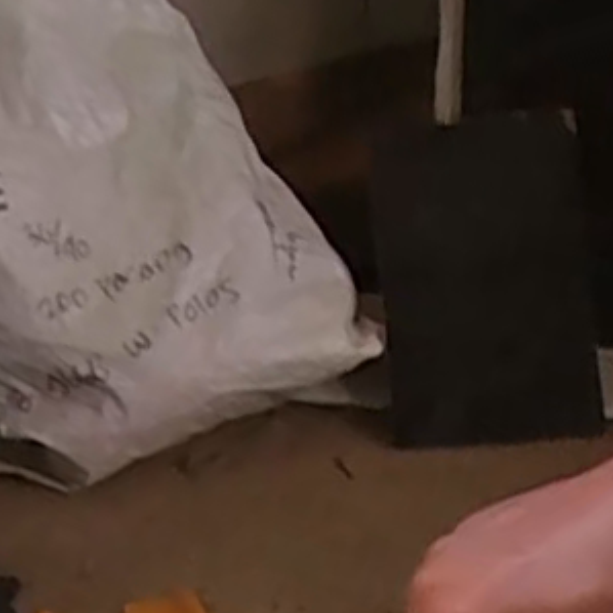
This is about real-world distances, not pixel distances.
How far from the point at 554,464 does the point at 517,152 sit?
37.9 centimetres

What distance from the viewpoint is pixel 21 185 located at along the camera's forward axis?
1133 mm

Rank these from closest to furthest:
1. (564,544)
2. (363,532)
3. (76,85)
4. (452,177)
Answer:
(564,544), (363,532), (76,85), (452,177)

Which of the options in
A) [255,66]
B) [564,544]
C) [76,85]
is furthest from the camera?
[255,66]

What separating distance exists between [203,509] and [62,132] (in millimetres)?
403

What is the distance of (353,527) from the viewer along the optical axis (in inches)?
41.27

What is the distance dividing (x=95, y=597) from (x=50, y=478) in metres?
0.19

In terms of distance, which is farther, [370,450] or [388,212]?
[388,212]

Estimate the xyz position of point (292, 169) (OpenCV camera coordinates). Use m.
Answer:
(-0.017, -0.162, 1.379)

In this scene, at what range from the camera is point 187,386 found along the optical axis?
111.9 centimetres

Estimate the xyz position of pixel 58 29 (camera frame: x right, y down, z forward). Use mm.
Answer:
(-251, -280, 1184)

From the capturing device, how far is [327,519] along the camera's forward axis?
1.07 m

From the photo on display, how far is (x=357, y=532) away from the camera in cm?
104.3

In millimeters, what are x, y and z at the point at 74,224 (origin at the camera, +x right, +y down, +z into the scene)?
(-228, -80, 1142)

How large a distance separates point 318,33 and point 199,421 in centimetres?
56.1

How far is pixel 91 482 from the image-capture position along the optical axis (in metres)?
1.16

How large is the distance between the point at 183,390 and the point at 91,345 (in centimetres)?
9.9

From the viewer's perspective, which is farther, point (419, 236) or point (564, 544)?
point (419, 236)

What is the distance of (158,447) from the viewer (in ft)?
3.79

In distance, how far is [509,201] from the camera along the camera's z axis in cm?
138.4

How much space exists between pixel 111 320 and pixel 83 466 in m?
0.15

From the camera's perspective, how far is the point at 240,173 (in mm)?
1205

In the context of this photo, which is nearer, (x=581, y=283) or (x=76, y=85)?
(x=76, y=85)
